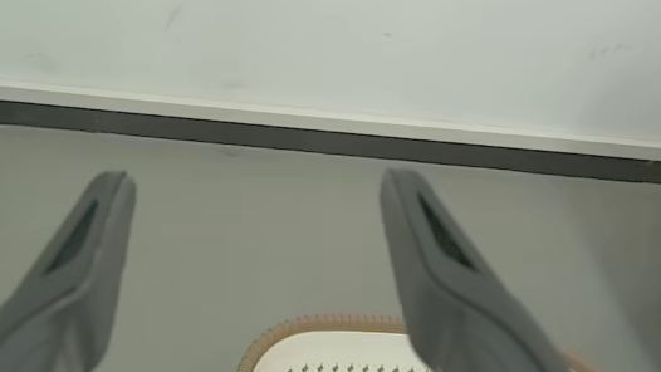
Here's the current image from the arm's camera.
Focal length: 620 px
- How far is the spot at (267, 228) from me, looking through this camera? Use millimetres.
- 778 millimetres.
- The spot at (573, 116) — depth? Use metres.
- It's about 0.918 metres away.
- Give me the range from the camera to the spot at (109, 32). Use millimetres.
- Looks like 762 millimetres.
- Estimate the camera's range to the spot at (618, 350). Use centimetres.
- It's 73.9 centimetres away.
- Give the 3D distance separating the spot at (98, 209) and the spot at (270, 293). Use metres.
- 0.617 metres or so.
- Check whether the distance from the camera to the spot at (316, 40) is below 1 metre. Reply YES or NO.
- YES
